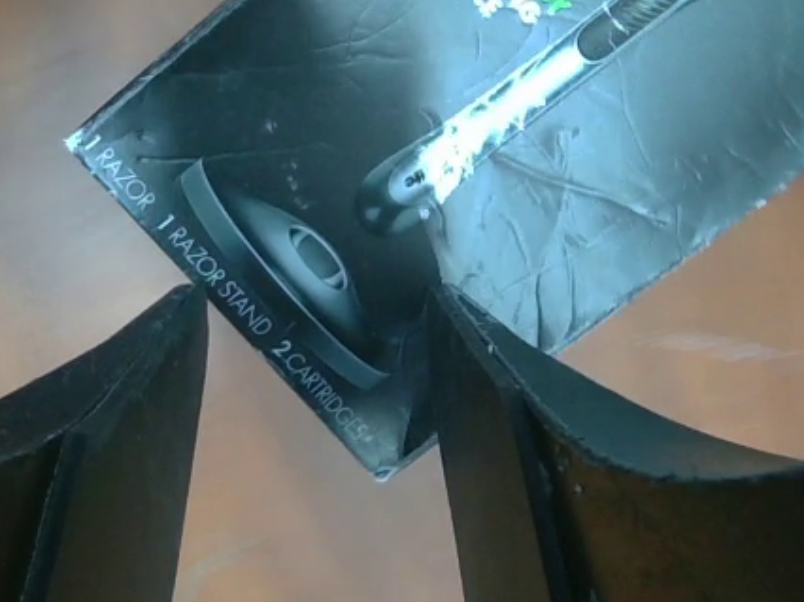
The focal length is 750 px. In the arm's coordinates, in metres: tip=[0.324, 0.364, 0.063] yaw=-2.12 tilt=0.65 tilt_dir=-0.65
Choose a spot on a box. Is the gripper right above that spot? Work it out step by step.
Box: pixel (612, 6)
Where the gripper would land: (315, 297)
Gap right in the image ≈ 0.054 m
Gap up in the image ≈ 0.056 m
Image right, in the arm's axes = (cos(yaw), sin(yaw)) = (cos(-2.12), sin(-2.12)) = (-0.522, -0.853)
Image up, in the arm's axes = (-sin(yaw), cos(yaw)) = (0.853, -0.522)
Move = gap right × image right + gap up × image up = 0.054 × (-0.522, -0.853) + 0.056 × (0.853, -0.522) = (0.020, -0.075) m
Goal = tip + move = (0.324, 0.364) + (0.020, -0.075) = (0.344, 0.289) m
Distance to move = √(0.020² + (-0.075)²) = 0.078 m
Lined up (within 0.02 m)? 0.078 ≥ 0.02, so no
